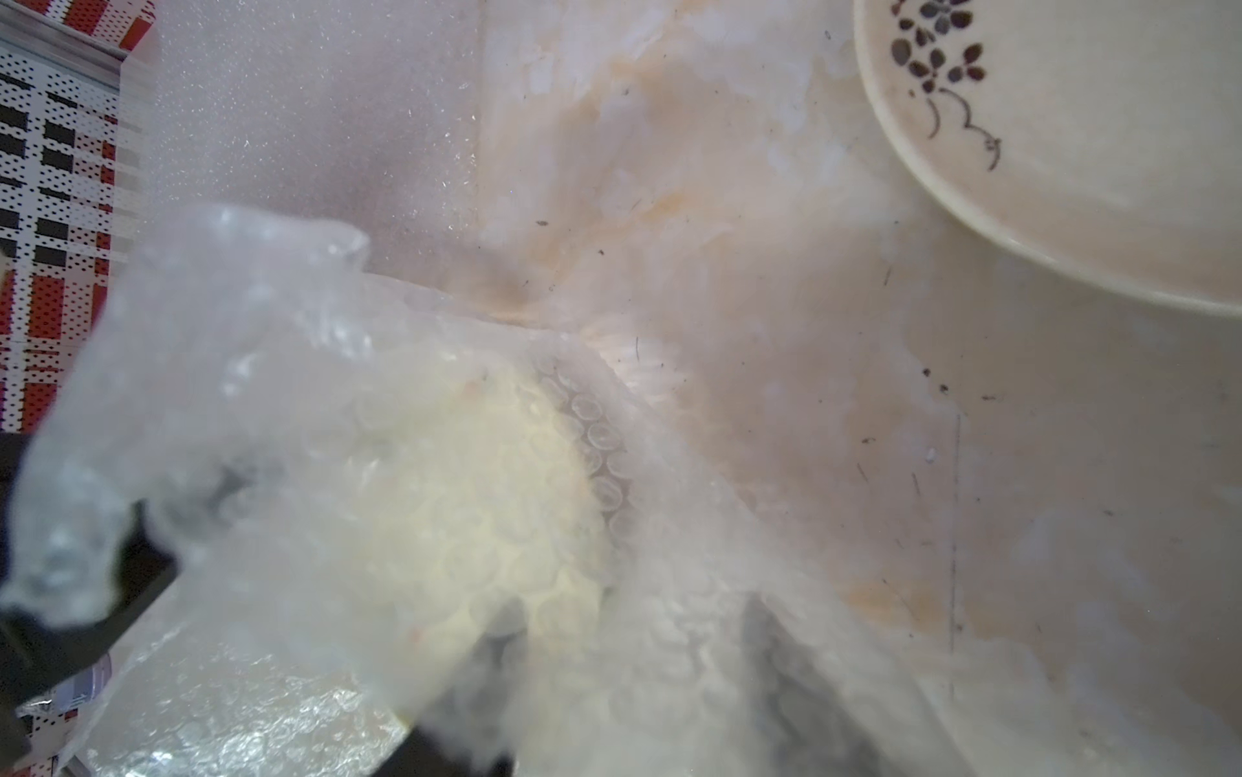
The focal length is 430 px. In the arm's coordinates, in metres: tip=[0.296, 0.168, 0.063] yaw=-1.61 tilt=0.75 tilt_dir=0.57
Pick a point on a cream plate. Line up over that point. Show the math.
Cream plate: pixel (1058, 114)
Where the gripper would land: (706, 567)
Gap right in the picture ~ 0.095 m
Gap up in the picture ~ 0.115 m
Picture right, in the arm's axes = (cos(yaw), sin(yaw)) = (cos(-1.61), sin(-1.61)) = (-0.039, -0.999)
Picture up, in the arm's axes = (-sin(yaw), cos(yaw)) = (0.999, -0.039)
Move = gap right * picture right + gap up * picture up = 0.095 * (-0.039, -0.999) + 0.115 * (0.999, -0.039) = (0.111, -0.099) m
New position = tip + move = (0.296, 0.168) + (0.111, -0.099) = (0.407, 0.069) m
Distance to move = sqrt(0.111**2 + (-0.099)**2) = 0.149 m
Lined up already (within 0.02 m)? 0.149 >= 0.02, so no
